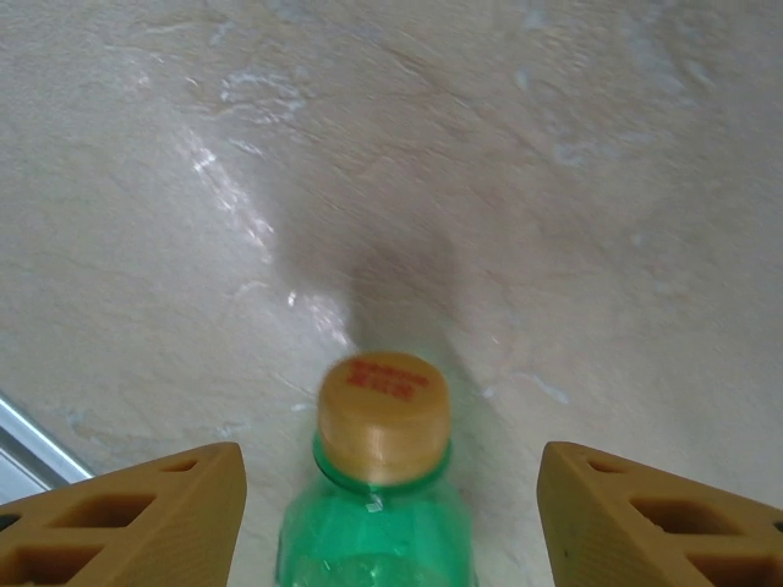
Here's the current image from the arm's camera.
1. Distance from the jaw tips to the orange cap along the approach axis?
8 millimeters
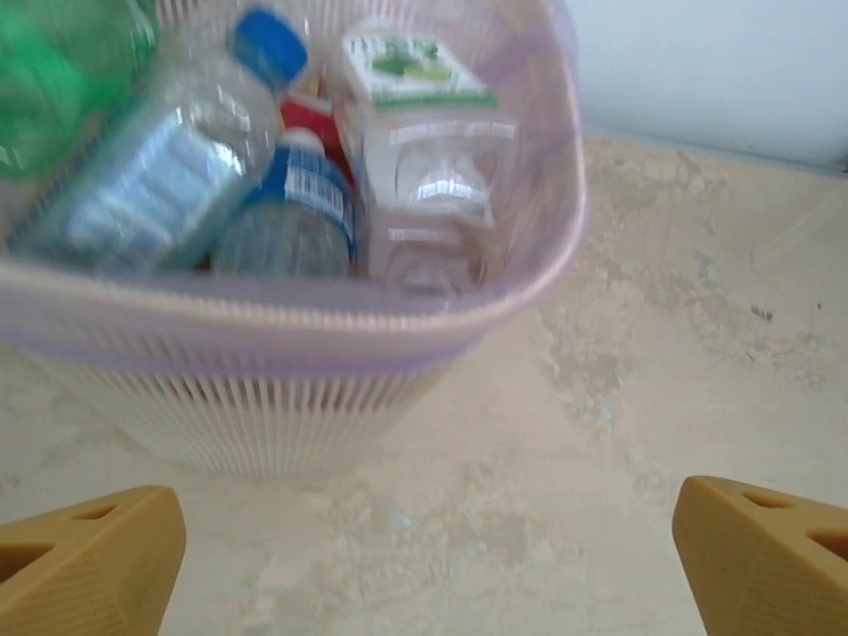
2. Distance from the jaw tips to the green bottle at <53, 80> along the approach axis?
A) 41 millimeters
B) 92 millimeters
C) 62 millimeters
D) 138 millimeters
D
